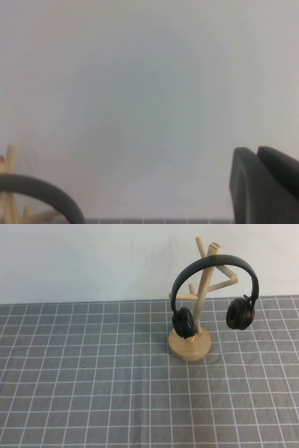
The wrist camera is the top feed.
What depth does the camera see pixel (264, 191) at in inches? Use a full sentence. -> Pixel (264, 191) sits 3.2 inches from the camera.
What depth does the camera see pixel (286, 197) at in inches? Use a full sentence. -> Pixel (286, 197) sits 3.1 inches from the camera.
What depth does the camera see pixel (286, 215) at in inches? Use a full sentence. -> Pixel (286, 215) sits 2.7 inches from the camera.
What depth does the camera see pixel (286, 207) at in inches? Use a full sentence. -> Pixel (286, 207) sits 2.9 inches from the camera.
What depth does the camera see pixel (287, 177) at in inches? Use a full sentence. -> Pixel (287, 177) sits 3.5 inches from the camera.
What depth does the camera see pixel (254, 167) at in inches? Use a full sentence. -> Pixel (254, 167) sits 3.7 inches from the camera.
